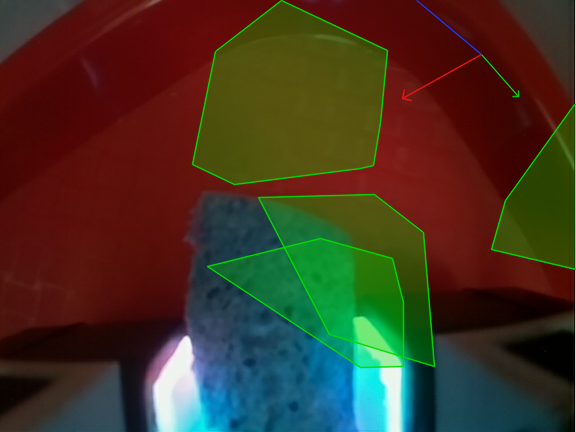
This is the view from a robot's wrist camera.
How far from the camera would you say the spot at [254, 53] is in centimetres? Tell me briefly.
Maybe 7.5 cm.

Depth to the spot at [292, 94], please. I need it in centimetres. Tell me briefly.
About 7.5 cm from the camera.

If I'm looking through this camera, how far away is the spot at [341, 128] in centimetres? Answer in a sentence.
I'd estimate 7.4 cm.

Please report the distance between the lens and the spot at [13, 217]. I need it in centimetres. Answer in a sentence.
I'd estimate 7.2 cm.

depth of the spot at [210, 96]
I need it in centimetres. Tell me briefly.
Roughly 7.4 cm.

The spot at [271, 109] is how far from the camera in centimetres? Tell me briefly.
7.4 cm, roughly.

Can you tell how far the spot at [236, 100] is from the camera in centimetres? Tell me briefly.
Somewhere near 7.4 cm.

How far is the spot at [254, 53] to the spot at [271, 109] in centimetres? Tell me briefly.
About 1.6 cm, straight-line.

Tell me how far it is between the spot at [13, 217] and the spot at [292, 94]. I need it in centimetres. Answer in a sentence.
They're about 7.9 cm apart.

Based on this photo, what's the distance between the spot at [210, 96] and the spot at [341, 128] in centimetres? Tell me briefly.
Around 3.4 cm.

